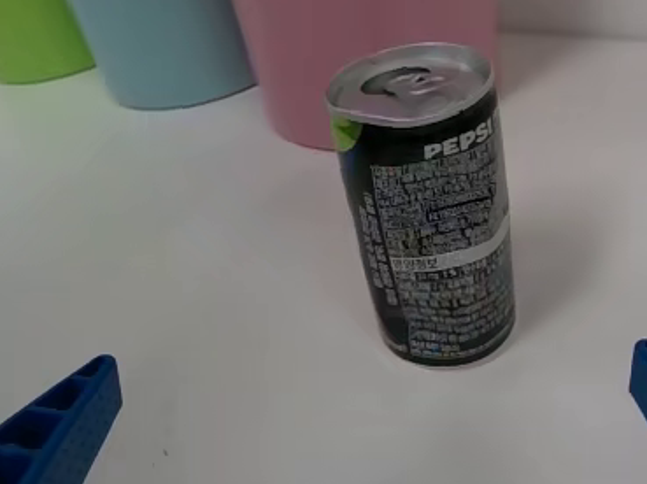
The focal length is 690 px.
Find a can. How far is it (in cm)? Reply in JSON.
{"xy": [421, 155], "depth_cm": 19.9}
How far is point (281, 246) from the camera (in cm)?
32.4
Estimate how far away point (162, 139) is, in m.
0.443
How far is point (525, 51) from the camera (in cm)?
46.1
